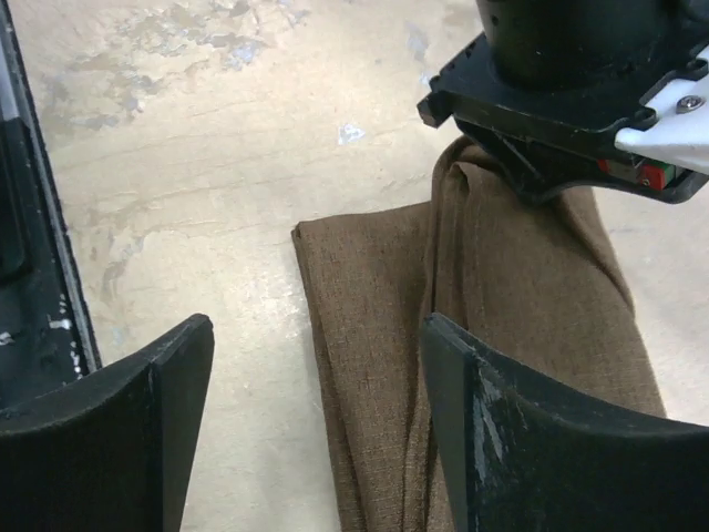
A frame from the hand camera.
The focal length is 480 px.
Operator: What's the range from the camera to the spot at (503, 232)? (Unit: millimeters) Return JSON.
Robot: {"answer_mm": 249}
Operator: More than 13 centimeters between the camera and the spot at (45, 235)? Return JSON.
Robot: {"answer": true}
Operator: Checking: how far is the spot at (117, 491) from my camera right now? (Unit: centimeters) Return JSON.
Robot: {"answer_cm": 7.7}
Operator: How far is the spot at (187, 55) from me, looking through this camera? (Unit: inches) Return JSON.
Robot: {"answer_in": 13.4}
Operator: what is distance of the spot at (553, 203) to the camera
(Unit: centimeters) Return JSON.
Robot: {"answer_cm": 25.0}
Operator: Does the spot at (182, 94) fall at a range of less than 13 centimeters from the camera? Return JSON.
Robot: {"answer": false}
